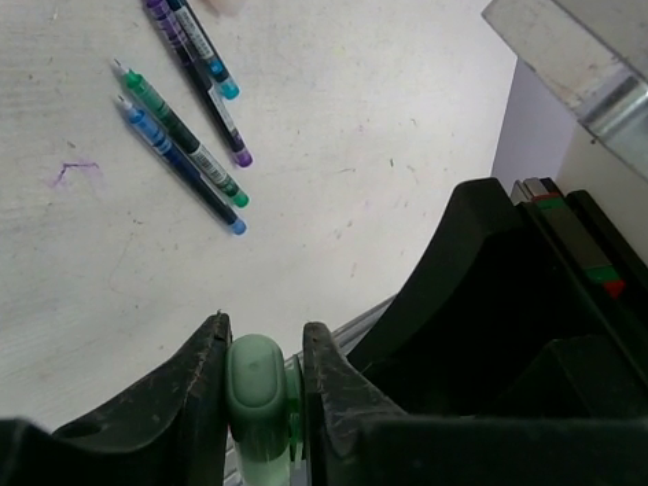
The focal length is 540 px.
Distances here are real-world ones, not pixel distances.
[INFO] point (139, 367) to point (339, 361) straight line: 24.4 cm
[INFO] point (139, 367) depth (from camera): 31.7 cm
[INFO] point (48, 253) camera distance: 24.8 cm
[INFO] point (339, 361) z-depth: 10.8 cm
[INFO] nearest to cam (point (21, 159)|point (335, 353)): Point (335, 353)
[INFO] point (283, 435) depth: 12.4 cm
